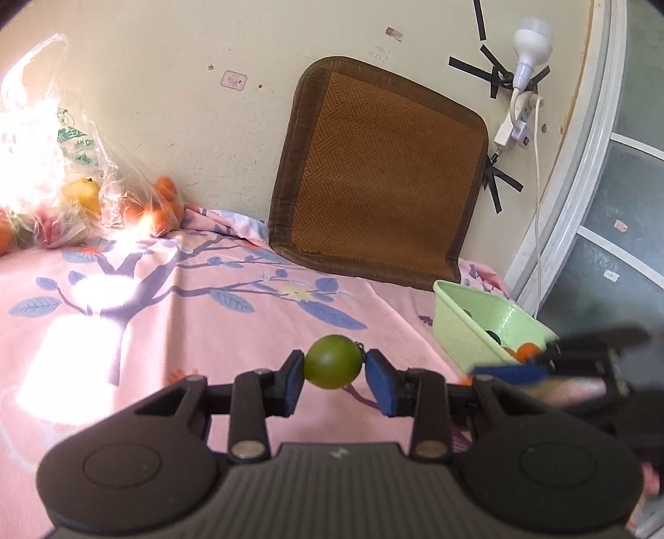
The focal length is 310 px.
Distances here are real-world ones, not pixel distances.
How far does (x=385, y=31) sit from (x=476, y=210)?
39.5cm

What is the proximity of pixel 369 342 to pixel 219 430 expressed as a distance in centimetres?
15.9

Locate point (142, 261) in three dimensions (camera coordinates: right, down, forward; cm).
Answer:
(-18.4, -2.2, 24.5)

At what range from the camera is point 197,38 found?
0.274 meters

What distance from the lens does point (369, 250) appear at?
505 millimetres

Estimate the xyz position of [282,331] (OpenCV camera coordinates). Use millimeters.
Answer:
(-45, 36, 238)

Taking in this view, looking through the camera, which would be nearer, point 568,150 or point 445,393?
point 445,393

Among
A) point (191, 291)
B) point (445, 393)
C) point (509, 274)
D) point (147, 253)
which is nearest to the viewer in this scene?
point (445, 393)

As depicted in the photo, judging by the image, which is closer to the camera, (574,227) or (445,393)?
(445,393)

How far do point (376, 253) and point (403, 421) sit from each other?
34.9cm

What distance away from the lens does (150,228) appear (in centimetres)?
29.8

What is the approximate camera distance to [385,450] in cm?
6.0

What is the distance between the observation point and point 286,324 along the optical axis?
0.249 m

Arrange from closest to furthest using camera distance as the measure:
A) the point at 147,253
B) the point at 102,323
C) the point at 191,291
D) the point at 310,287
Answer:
the point at 102,323 < the point at 191,291 < the point at 147,253 < the point at 310,287

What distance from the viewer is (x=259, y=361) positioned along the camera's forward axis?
0.197 meters

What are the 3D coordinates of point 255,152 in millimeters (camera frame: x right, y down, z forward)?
(-118, -185, 391)

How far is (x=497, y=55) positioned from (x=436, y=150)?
271mm

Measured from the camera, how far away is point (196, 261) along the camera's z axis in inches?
11.46

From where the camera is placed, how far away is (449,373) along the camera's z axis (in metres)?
0.256

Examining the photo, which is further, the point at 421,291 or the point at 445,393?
the point at 421,291

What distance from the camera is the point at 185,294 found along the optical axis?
22.8cm

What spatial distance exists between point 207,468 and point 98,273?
0.767 ft

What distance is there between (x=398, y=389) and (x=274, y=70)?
41.9 cm
